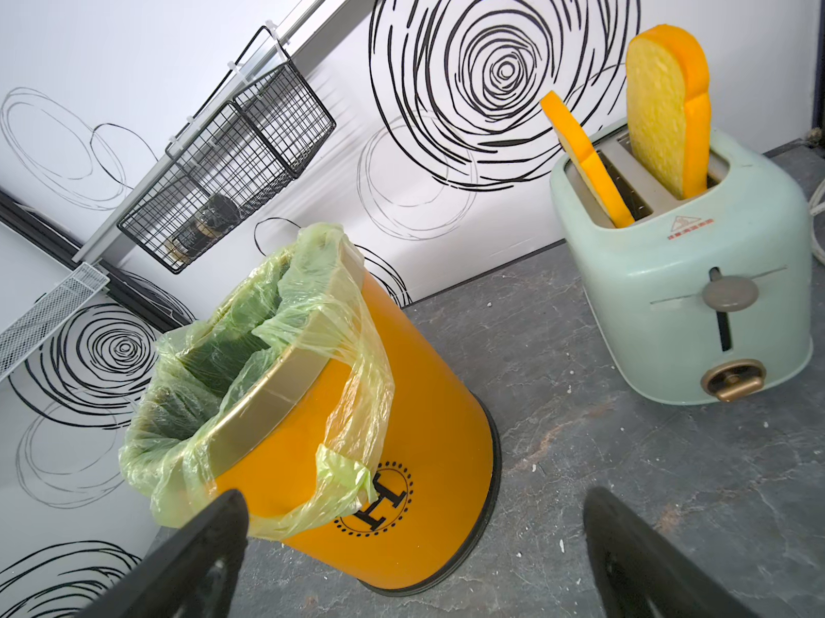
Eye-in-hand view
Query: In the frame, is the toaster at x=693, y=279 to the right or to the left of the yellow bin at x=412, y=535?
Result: right
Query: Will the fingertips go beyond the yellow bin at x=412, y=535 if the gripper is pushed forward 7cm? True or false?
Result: False
